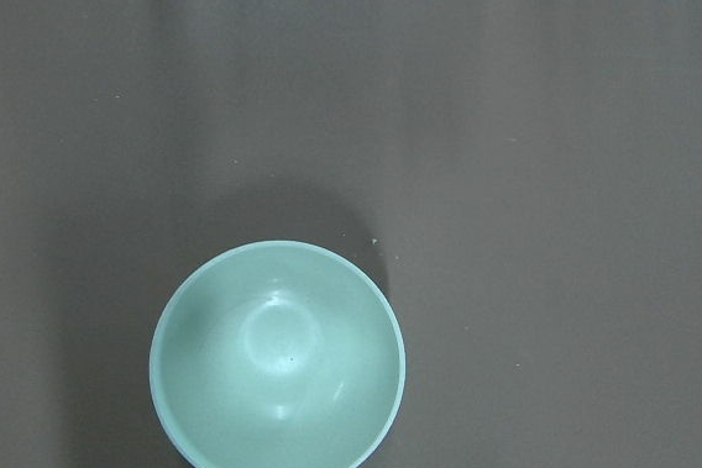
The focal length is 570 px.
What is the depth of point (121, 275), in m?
0.352
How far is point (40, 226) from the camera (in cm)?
35.0
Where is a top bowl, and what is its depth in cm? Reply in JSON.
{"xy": [277, 357], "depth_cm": 35.5}
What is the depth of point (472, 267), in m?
0.364
